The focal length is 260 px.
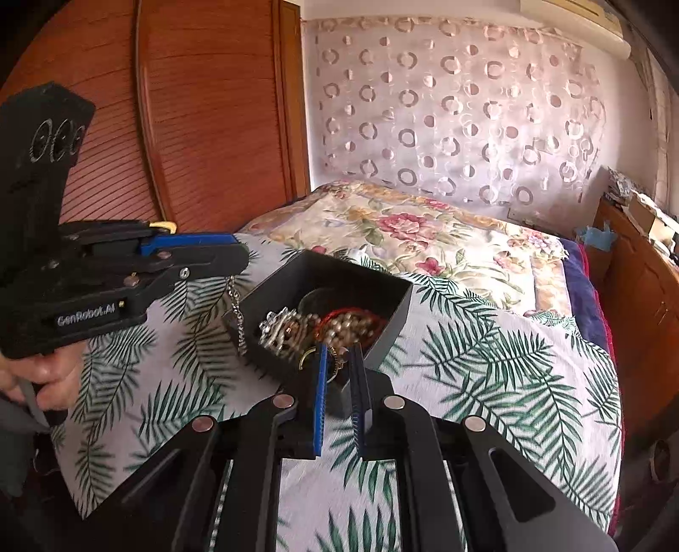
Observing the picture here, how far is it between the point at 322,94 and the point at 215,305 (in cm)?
217.9

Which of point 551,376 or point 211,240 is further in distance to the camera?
point 551,376

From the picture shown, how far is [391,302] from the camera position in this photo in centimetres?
25.1

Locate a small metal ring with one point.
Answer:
(338,361)

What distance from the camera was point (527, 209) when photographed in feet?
4.962

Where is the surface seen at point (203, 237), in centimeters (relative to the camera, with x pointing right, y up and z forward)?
(-7.9, 2.8, 13.6)

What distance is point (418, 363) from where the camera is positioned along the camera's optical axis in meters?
0.233

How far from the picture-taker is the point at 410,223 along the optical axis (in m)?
1.100

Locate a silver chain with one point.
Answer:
(236, 309)

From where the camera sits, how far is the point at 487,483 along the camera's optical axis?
42mm

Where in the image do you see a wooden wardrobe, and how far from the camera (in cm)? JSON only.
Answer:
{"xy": [191, 110], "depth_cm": 68.3}

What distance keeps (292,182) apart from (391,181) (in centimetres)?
97.8

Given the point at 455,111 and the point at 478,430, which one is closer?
the point at 478,430

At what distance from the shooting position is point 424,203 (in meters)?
1.263

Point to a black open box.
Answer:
(382, 314)

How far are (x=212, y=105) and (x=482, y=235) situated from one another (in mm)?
1252

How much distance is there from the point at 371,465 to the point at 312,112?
7.880ft

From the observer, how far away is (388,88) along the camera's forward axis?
151.9 cm

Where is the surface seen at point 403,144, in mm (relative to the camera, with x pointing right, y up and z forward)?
(499, 1092, 1753)

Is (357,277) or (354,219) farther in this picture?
(354,219)

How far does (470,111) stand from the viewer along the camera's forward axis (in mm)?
1353
